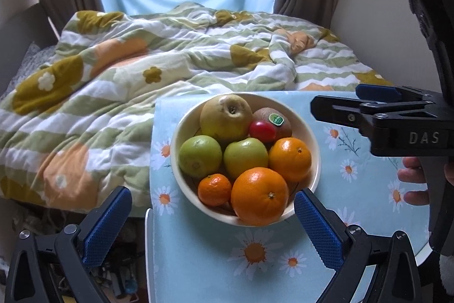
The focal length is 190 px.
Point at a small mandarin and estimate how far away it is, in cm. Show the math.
Position in the image: (214, 189)
Opposite edges: (214, 174), (214, 207)
Apparent size = 207 - 174 = 33 px
Actual size ≈ 3.6 cm
Depth = focal length · actual size / apparent size = 190 · 3.6 / 33 = 20.7 cm
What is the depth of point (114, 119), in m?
0.550
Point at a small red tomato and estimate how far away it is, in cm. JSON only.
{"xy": [262, 131], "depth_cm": 23.9}
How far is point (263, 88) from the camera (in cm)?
54.5
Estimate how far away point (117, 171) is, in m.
0.439
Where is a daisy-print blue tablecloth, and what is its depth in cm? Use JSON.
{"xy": [247, 286], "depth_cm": 16.8}
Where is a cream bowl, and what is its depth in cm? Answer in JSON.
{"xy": [314, 142], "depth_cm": 24.5}
